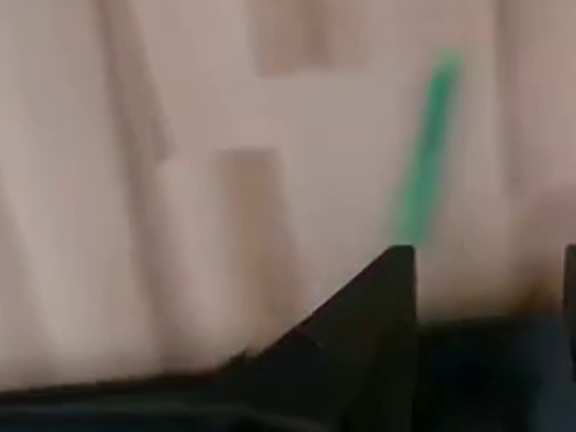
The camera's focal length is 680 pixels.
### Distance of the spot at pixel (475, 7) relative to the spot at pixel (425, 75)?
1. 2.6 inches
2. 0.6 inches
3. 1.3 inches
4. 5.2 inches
3.

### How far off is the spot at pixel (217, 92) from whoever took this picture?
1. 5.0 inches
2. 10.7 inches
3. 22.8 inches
2.

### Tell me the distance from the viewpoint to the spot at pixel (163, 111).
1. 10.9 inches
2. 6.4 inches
1.

